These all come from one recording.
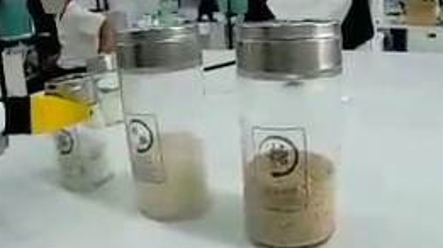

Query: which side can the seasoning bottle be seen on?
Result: left
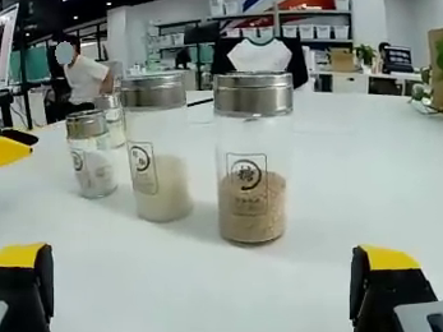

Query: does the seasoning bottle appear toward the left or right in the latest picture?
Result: left
